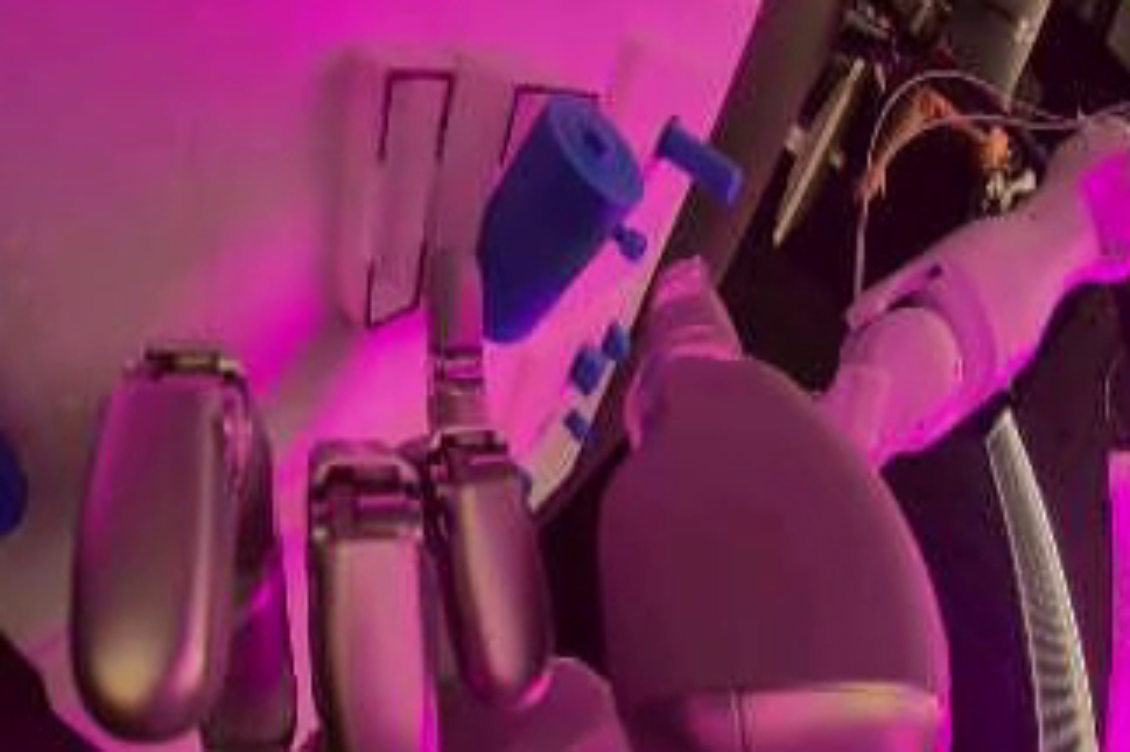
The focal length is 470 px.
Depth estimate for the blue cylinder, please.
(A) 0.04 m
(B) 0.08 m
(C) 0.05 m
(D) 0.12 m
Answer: (D)
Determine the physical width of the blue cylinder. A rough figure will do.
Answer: 0.03 m
